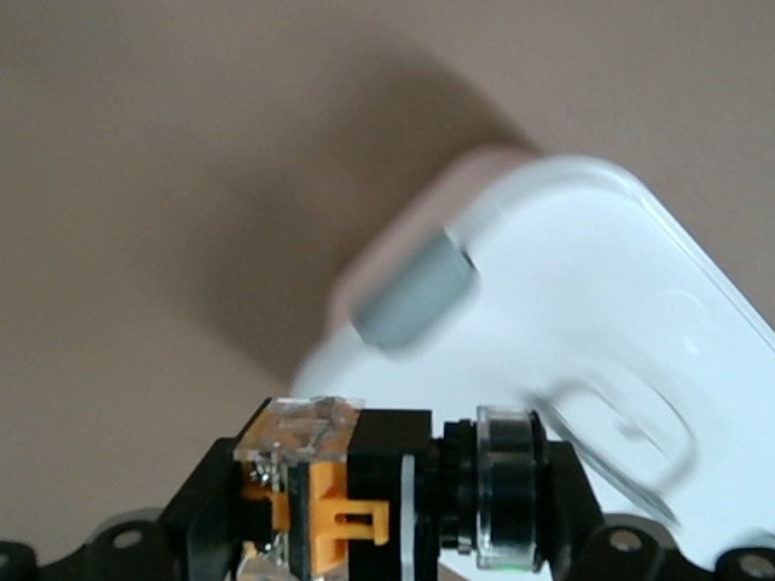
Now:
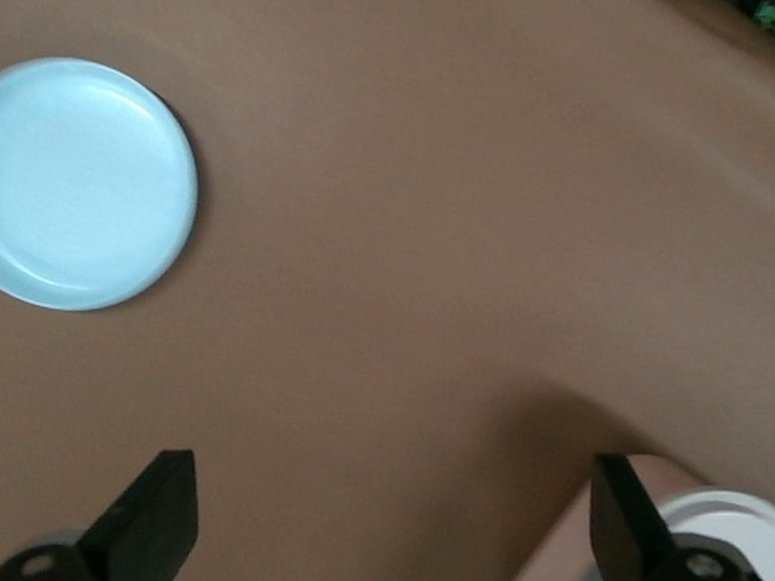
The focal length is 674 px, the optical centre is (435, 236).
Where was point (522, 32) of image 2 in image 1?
out of view
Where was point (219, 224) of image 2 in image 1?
out of view
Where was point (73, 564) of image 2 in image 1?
on the gripper
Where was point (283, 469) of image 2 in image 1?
[78, 113]
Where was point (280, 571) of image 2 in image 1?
[75, 235]
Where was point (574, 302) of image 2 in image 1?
out of view
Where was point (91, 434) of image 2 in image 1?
out of view
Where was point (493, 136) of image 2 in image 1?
out of view
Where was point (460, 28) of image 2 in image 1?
out of view
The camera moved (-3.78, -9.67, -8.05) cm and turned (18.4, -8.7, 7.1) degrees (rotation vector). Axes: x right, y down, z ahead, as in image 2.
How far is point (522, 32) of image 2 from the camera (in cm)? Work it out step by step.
Same point in image 1: out of view, so can't triangulate
Depth ≈ 52.4 cm
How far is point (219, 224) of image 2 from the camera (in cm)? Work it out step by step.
Same point in image 1: out of view, so can't triangulate
Depth ≈ 51.9 cm
